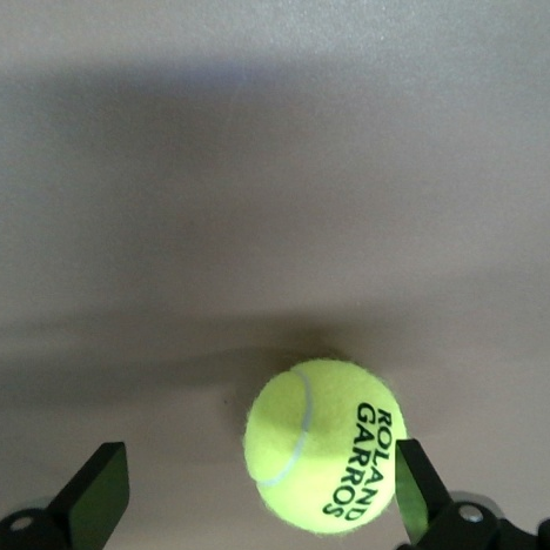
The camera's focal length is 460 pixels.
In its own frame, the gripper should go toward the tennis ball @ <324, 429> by 0.023 metres right and 0.006 metres up.
